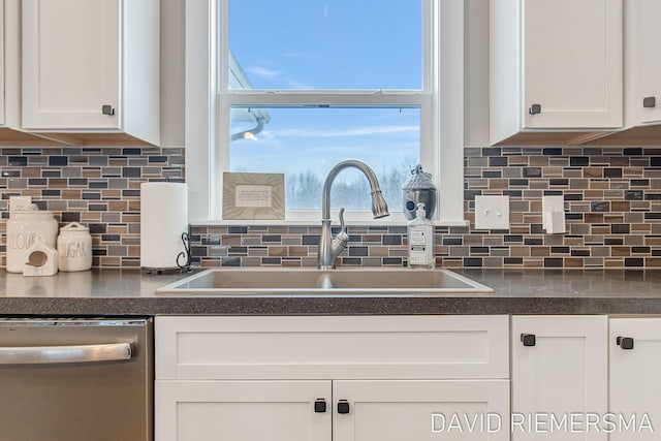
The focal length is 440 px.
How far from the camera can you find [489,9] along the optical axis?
1712 millimetres

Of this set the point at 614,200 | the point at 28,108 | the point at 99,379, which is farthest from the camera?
the point at 614,200

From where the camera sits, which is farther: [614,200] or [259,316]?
[614,200]

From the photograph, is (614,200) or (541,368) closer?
(541,368)

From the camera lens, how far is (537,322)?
1.09m

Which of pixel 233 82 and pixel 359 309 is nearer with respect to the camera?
pixel 359 309

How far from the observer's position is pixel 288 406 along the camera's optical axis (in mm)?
1091

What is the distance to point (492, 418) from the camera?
1092 mm

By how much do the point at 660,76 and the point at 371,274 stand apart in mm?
1082

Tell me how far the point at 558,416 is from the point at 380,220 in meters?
0.88

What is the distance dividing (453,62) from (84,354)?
1.57 meters

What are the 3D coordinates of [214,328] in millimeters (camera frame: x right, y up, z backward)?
(-290, -271, -1094)

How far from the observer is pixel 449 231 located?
1694 mm

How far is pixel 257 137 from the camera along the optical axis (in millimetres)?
1831

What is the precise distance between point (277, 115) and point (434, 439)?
132 cm

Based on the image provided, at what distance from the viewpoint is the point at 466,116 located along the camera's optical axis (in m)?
1.71

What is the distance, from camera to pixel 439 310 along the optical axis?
1.09 meters

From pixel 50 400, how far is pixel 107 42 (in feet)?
3.49

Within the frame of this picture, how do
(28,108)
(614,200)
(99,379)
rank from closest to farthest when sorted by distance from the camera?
1. (99,379)
2. (28,108)
3. (614,200)

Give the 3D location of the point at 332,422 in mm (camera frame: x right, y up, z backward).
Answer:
(4, -504, -1091)

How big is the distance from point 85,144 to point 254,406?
1188 mm

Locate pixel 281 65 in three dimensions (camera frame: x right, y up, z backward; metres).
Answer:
(-0.21, 0.65, -1.83)

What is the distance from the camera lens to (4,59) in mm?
1395
